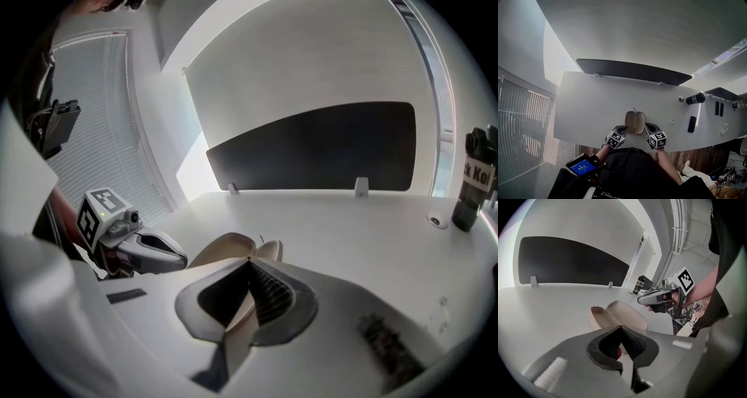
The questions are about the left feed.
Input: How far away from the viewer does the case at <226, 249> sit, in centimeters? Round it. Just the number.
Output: 24
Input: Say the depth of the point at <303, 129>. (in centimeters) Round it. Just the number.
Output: 29
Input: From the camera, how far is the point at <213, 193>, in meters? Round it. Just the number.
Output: 0.74
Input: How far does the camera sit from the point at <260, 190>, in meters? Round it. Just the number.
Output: 0.53
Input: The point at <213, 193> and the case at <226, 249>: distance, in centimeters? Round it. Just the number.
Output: 56
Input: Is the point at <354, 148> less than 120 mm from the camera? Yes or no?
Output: No.
